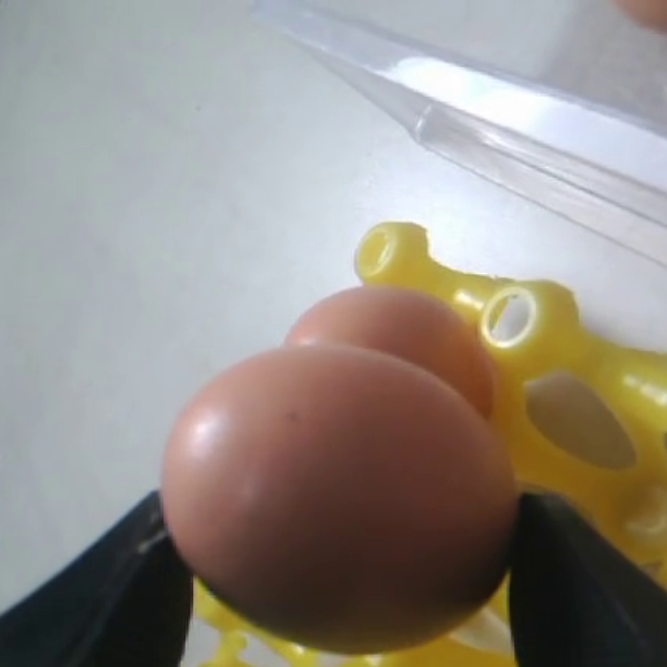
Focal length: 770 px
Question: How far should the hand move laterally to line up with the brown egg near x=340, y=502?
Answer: left by 2 mm

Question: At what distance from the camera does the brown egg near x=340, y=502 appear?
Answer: 86 mm

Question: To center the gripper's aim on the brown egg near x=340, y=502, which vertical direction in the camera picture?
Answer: up

